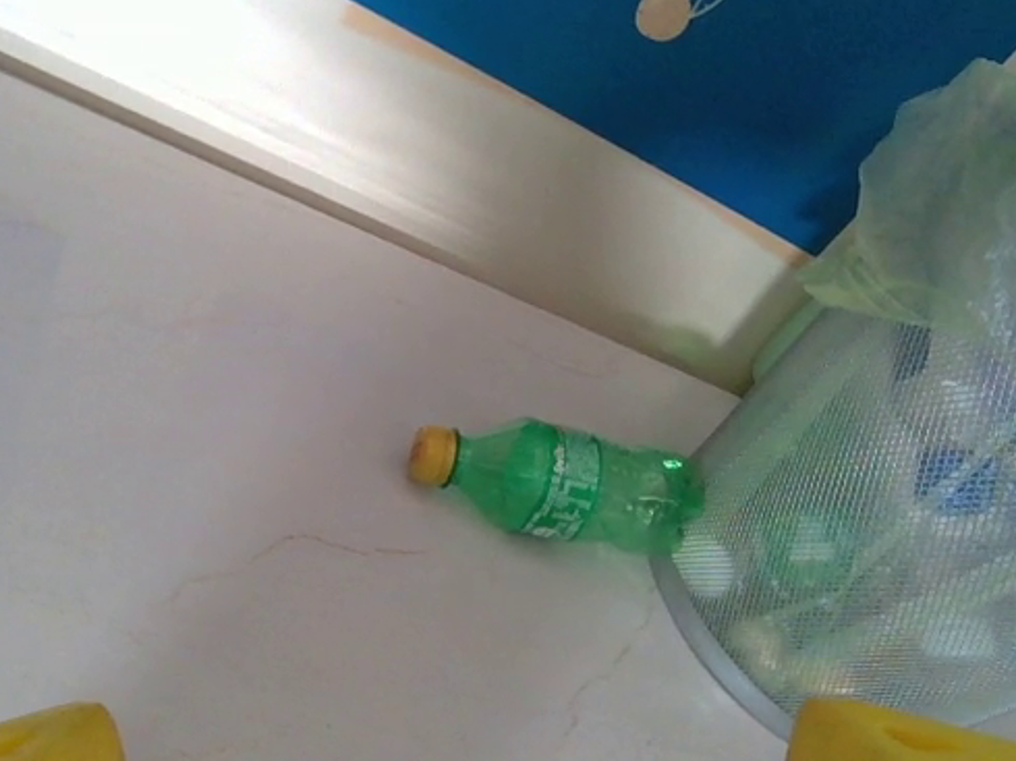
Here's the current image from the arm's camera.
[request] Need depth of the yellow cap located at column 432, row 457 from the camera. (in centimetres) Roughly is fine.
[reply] The yellow cap located at column 432, row 457 is at a depth of 42 cm.
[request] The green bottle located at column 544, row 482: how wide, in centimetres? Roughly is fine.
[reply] To fit around the green bottle located at column 544, row 482, the fingers should spread 6 cm.
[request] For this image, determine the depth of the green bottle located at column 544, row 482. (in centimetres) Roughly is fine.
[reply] From where the picture was taken, the green bottle located at column 544, row 482 is about 41 cm away.
